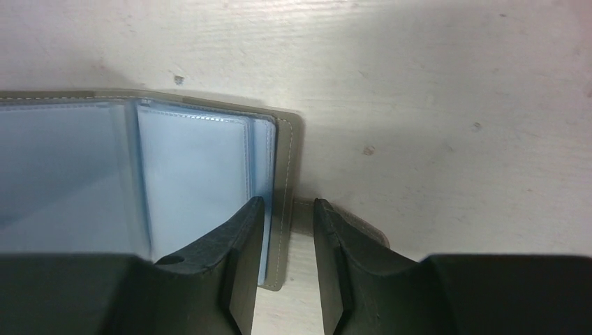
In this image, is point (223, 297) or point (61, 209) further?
point (61, 209)

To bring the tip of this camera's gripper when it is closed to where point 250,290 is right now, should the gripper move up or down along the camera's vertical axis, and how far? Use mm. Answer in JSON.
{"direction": "down", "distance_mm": 24}

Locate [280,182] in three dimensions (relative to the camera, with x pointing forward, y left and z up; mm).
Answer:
(151, 6, -8)

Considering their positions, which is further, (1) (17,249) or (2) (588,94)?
(1) (17,249)

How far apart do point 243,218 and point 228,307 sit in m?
0.046

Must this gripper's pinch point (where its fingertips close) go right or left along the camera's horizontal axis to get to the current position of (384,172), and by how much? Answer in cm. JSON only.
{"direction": "right", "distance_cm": 4.4}

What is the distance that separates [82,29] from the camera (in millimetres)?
144

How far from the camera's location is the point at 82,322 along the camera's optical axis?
0.096 ft

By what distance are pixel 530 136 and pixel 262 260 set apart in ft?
0.459

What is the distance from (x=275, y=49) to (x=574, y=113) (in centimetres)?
11.8

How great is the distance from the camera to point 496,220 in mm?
134

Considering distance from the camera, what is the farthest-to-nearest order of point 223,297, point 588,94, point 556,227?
point 556,227 > point 588,94 > point 223,297

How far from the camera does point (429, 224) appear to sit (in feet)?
0.467

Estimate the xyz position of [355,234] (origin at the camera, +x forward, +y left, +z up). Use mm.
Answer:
(96, -20, -21)

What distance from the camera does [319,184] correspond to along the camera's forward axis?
147 mm

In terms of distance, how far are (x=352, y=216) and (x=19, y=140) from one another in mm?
153

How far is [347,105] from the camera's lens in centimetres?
13.0

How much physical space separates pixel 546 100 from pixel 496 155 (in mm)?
26

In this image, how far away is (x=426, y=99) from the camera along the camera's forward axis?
122mm

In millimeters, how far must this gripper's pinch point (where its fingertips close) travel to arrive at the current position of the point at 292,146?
29

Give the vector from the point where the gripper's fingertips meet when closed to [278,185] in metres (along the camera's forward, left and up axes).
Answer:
(0.002, 0.004, 0.009)

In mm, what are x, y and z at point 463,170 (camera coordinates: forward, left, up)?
(129, -73, -2)

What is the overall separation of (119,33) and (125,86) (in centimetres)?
2.4

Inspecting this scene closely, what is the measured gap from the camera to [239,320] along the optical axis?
0.262 feet

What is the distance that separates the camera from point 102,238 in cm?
16.1

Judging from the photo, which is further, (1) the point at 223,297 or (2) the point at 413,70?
(2) the point at 413,70

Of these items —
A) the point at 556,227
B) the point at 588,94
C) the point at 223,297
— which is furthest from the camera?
the point at 556,227
